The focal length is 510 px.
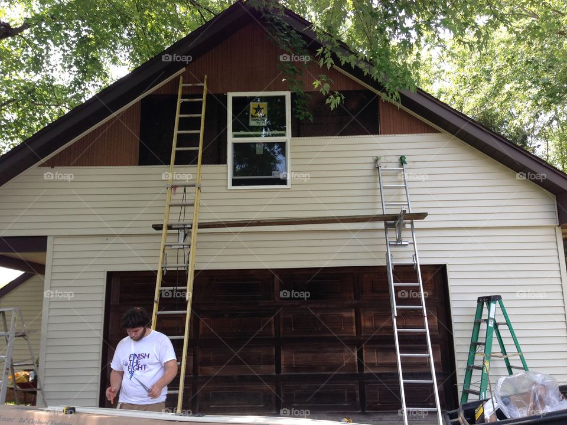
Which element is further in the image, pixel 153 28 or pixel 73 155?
pixel 153 28

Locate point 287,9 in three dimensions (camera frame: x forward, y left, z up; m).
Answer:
(8.16, -0.06, 3.26)

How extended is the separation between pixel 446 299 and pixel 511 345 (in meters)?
1.11

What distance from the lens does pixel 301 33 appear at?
831 centimetres

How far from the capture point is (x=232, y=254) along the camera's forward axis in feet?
26.5

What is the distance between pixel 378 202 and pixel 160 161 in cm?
362

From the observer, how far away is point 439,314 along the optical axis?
8.08 metres

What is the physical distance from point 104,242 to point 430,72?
18618mm

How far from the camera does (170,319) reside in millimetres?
8125

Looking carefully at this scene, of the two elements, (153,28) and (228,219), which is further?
(153,28)

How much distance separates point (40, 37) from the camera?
11.4 meters

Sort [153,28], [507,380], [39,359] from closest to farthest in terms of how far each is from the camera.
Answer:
[507,380], [39,359], [153,28]

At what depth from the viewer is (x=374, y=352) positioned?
798cm

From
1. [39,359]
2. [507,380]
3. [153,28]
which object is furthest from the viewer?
[153,28]

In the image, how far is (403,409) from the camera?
633 cm

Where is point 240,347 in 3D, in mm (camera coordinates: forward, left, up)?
(8039, 677, -2143)

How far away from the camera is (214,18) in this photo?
7.91m

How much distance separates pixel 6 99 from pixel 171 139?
8.60m

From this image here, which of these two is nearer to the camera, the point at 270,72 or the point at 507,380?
the point at 507,380

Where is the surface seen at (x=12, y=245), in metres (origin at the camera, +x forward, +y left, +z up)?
(8.08, 4.31, -0.53)

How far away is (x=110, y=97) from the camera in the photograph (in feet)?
25.9

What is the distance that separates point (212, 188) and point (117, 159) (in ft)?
5.48

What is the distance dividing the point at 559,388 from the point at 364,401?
11.2 feet
